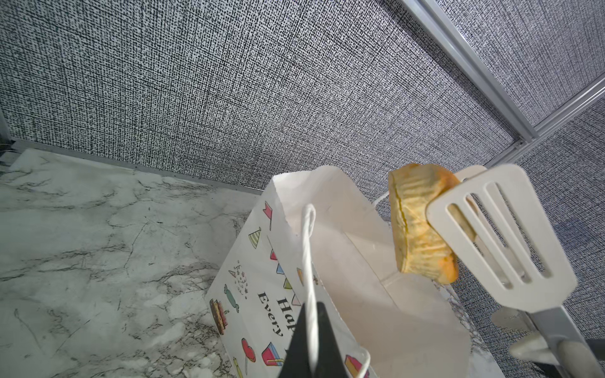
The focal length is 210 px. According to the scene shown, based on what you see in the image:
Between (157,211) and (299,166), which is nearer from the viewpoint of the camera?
(157,211)

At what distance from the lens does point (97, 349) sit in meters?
0.248

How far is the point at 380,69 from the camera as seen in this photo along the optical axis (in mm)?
427

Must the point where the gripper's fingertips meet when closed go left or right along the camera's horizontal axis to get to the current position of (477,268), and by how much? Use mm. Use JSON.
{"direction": "right", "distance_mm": 101}

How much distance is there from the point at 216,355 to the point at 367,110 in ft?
1.681

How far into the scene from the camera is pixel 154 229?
359 millimetres

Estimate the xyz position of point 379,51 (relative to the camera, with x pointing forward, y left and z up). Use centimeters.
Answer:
(40.4, -13.8, 25.3)

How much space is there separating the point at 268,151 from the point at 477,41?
477 millimetres

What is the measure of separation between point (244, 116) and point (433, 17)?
0.374 m

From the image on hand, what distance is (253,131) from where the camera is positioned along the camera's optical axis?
456 mm

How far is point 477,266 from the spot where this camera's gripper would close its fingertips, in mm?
106

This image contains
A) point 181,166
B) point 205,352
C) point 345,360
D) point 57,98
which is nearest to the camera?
point 345,360

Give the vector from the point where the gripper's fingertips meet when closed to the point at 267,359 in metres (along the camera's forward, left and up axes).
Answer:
(0.134, 0.043, -0.119)

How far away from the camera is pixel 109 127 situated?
0.380 m

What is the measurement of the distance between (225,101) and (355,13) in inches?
10.62

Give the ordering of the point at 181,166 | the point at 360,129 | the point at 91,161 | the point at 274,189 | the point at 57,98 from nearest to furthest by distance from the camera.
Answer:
the point at 274,189 → the point at 57,98 → the point at 91,161 → the point at 181,166 → the point at 360,129

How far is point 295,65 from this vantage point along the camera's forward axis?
1.276 feet

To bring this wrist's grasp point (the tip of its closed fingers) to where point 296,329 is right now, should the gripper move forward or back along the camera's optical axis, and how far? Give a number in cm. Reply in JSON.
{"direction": "back", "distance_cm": 1.8}

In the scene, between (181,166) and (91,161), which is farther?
(181,166)

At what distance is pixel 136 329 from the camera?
27.4cm

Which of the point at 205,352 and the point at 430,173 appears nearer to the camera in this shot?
the point at 430,173

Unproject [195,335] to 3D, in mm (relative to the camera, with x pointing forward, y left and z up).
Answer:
(302, 162, -192)

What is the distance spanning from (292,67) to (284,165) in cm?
21.3

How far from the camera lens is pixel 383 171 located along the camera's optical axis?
2.078 feet

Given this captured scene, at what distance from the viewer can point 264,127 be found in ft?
1.499

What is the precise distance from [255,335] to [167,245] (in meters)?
0.220

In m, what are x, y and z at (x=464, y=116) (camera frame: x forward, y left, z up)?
(0.562, -0.417, 0.189)
